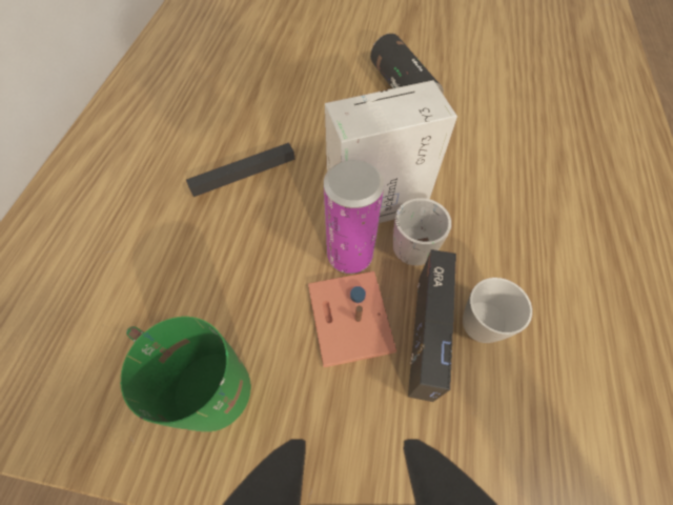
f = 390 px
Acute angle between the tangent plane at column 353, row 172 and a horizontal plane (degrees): 0
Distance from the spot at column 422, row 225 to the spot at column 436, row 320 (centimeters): 14.8
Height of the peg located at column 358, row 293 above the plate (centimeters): 0.8
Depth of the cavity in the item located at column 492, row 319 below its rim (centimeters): 4.6
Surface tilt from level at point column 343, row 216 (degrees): 90
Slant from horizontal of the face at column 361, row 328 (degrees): 0
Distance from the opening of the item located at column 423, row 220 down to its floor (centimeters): 5.1
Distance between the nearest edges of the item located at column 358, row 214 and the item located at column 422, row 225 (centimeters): 2.1
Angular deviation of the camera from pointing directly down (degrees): 29
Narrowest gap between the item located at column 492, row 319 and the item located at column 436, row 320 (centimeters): 1.8
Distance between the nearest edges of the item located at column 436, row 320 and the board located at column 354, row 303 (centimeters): 1.6
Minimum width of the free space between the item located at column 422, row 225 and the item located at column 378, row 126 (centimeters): 1.4
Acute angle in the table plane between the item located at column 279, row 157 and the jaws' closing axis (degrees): 27
